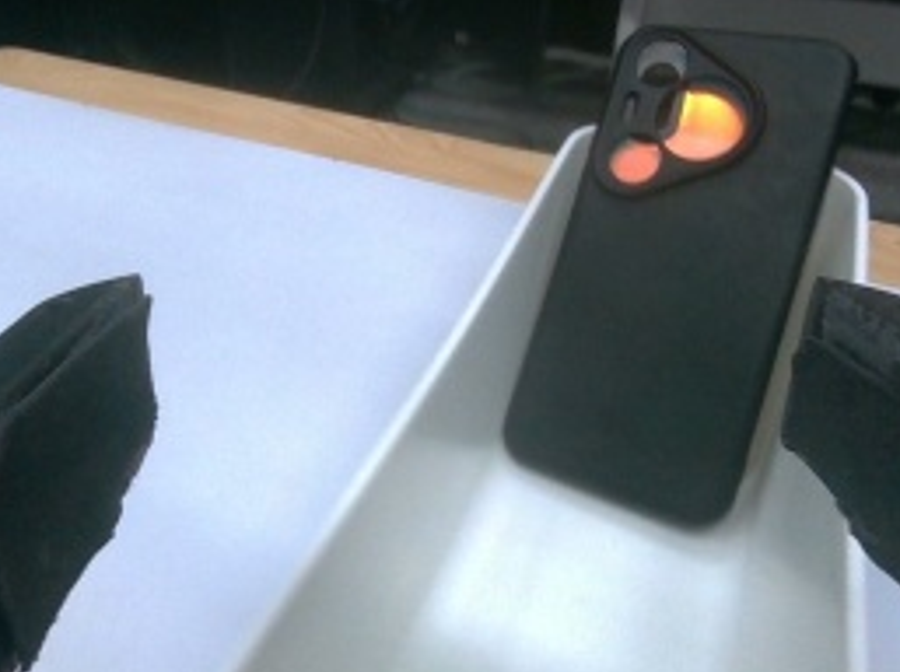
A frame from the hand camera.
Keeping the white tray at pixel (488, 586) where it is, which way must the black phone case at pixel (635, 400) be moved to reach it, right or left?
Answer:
Left.
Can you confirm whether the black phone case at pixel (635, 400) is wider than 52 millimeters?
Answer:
Yes.
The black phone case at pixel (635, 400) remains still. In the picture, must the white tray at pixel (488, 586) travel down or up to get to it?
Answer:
Up.
